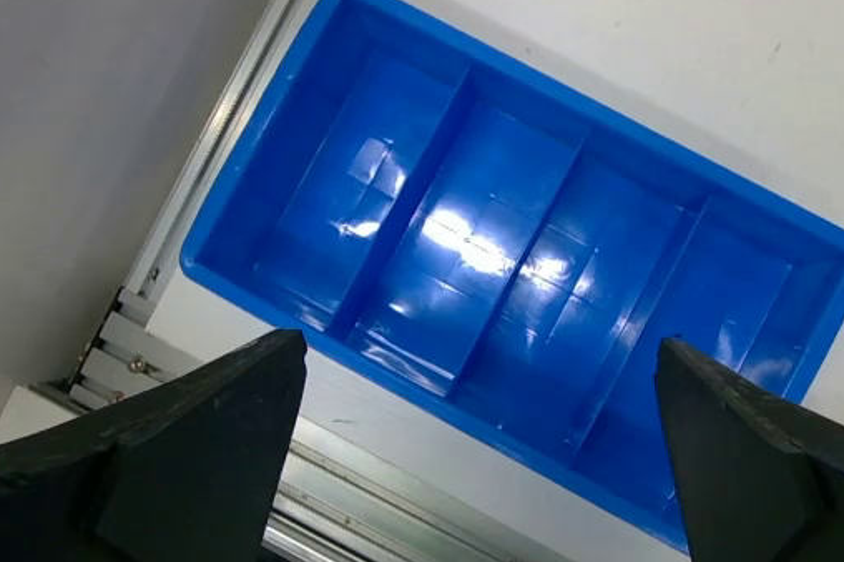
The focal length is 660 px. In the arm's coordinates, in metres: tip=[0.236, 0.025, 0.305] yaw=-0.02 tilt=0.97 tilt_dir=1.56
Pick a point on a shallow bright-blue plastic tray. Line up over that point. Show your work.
Shallow bright-blue plastic tray: pixel (471, 233)
Going straight down, the gripper lands at: (498, 339)
Offset right in the picture ≈ -0.018 m
Offset up in the picture ≈ 0.072 m
Picture right, in the arm's axes = (cos(yaw), sin(yaw)) = (cos(-0.02), sin(-0.02)) = (1.000, -0.020)
Picture up, in the arm's axes = (-sin(yaw), cos(yaw)) = (0.020, 1.000)
Move = offset right * picture right + offset up * picture up = -0.018 * (1.000, -0.020) + 0.072 * (0.020, 1.000) = (-0.017, 0.072) m
New position = tip + move = (0.236, 0.025) + (-0.017, 0.072) = (0.219, 0.097) m
Length of the move = sqrt((-0.017)^2 + 0.072^2) = 0.074 m
Already lined up (within 0.02 m)? 0.074 >= 0.02, so no
